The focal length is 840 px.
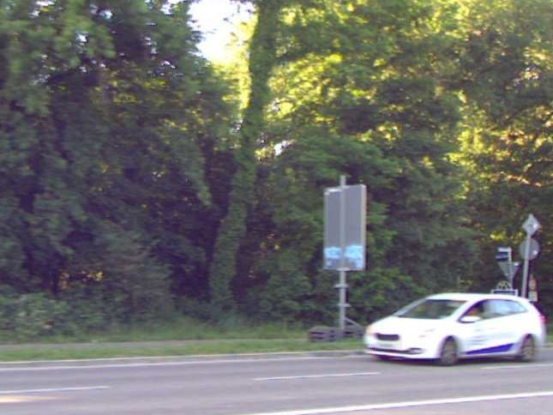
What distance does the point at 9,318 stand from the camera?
20514 mm

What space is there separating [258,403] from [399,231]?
62.7ft

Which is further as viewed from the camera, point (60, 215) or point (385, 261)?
point (385, 261)

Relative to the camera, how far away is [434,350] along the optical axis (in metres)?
18.8

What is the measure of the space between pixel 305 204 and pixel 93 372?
15.9m

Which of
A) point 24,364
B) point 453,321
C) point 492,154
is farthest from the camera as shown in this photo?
point 492,154

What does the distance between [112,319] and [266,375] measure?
1022cm

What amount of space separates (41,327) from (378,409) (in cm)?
1296

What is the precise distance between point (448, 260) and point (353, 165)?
5.28 meters

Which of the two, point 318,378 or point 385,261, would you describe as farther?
point 385,261

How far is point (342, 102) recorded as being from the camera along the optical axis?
96.5ft

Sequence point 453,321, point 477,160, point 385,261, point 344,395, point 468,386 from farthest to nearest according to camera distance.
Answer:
point 477,160, point 385,261, point 453,321, point 468,386, point 344,395

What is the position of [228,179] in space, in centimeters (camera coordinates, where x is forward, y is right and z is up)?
(3154, -182, 100)

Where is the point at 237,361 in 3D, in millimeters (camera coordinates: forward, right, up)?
(16560, -785, -2871)

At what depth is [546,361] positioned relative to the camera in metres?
19.1

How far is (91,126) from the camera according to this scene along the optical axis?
22.2m

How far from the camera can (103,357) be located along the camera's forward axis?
16.1 metres

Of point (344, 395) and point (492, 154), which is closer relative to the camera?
point (344, 395)

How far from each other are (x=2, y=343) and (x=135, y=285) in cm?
781

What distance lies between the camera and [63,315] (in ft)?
72.4

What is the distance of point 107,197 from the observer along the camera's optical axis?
2613cm

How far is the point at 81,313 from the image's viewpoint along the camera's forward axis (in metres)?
22.5

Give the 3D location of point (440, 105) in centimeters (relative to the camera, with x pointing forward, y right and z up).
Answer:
(3142, 535, 329)
